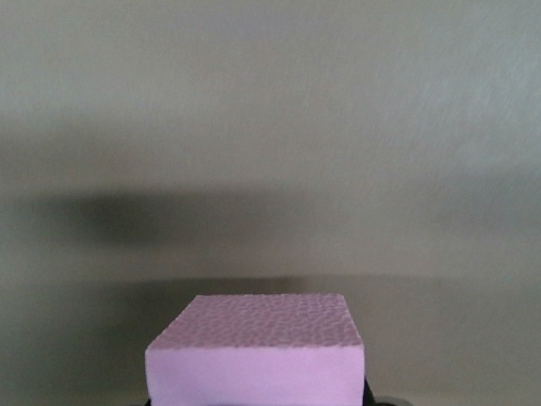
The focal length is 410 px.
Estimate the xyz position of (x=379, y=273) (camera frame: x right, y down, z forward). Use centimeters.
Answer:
(5.7, 3.7, 21.2)

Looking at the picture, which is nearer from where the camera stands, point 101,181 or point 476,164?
point 476,164

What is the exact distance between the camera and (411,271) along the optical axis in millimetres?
209

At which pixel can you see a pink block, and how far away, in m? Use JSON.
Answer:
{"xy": [256, 362], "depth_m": 0.107}

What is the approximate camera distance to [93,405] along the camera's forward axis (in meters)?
0.246

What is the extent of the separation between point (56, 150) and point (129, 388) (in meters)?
0.141

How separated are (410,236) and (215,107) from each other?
0.120m

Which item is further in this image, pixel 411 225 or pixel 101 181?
pixel 101 181

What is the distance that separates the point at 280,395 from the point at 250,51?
163 mm

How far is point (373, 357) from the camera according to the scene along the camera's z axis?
0.714 feet

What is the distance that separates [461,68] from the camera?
19.5cm

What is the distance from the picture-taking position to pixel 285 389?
107 mm

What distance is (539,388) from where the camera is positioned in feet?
0.676

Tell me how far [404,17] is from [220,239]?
0.143 meters

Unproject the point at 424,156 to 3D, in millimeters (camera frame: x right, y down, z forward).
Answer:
(77, -23, 202)

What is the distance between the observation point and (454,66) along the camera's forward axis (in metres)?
0.195

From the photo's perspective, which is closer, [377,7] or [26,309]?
[377,7]

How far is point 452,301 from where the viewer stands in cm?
20.8
